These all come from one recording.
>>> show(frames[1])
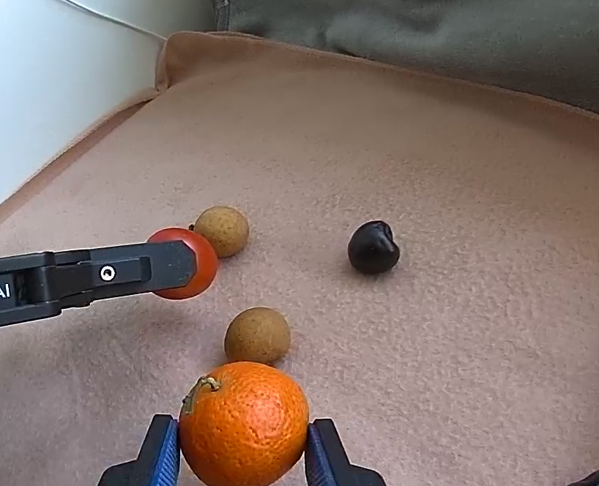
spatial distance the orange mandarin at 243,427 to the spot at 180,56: 39.0 cm
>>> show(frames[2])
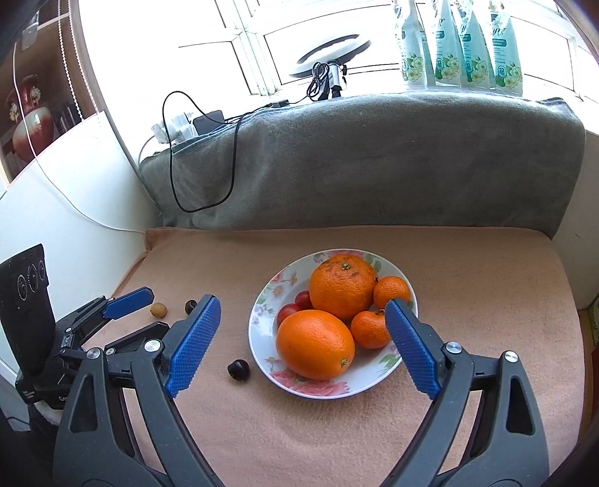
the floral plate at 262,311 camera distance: 26.1 cm
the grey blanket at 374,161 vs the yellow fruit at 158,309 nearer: the grey blanket
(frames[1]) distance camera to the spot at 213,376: 11.7 cm
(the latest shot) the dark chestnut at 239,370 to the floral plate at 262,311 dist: 7.7 cm
